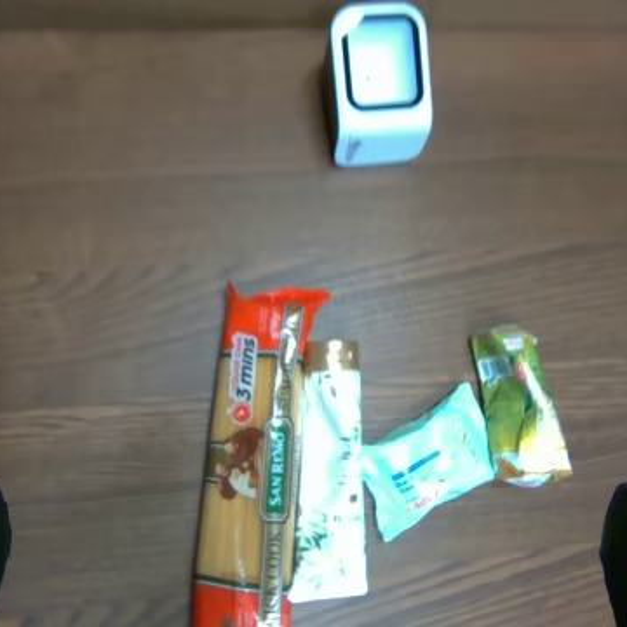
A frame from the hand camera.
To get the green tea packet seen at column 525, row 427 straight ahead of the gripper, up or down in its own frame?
down
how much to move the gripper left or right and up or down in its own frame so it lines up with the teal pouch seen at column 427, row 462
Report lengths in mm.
right by 112, then down by 253
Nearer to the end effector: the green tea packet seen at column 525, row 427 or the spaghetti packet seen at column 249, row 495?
spaghetti packet
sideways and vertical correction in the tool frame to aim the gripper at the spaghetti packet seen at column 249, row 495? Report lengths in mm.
left by 36, then down by 251
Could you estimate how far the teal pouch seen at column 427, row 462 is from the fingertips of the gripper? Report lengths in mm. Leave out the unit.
413
